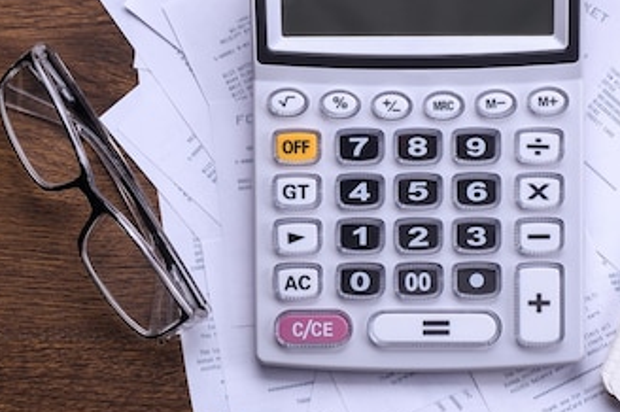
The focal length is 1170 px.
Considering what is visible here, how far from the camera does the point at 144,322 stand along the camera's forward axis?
74 centimetres

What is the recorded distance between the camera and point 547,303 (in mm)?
693

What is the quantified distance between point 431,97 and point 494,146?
0.15 ft

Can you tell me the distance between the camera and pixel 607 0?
71 centimetres

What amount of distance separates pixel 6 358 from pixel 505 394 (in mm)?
313

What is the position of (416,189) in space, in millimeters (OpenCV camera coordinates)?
(63, -9, 690)

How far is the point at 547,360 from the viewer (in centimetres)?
70

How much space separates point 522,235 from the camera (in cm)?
69

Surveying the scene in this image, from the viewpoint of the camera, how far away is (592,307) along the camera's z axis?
72cm

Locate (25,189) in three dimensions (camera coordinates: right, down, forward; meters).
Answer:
(-0.18, -0.01, 0.75)

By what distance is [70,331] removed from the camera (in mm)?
753

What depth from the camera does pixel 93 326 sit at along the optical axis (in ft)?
2.47

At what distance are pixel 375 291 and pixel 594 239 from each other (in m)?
0.14

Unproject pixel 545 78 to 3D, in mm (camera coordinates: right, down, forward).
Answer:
(139, -75, 680)

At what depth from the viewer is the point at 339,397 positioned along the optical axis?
738mm

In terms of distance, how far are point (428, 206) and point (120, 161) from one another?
19cm

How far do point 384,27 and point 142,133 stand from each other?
0.17 meters

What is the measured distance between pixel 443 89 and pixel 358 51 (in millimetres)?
55
